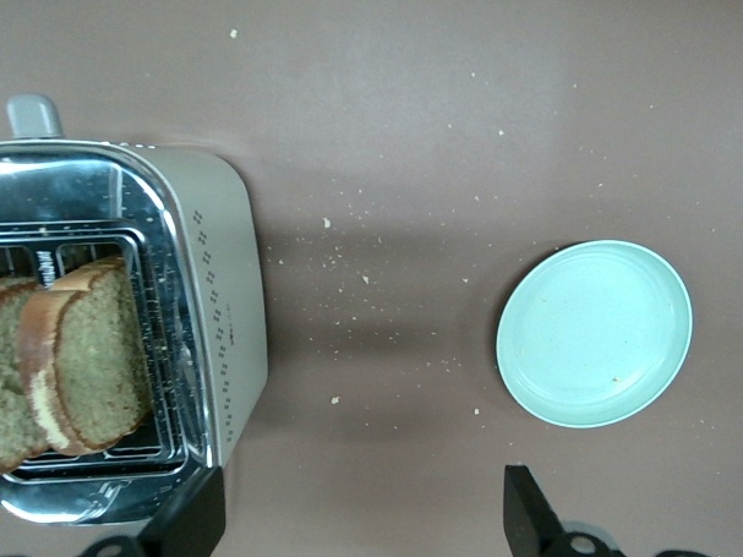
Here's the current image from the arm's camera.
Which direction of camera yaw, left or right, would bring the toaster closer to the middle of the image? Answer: left
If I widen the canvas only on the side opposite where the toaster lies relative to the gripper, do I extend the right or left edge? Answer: right
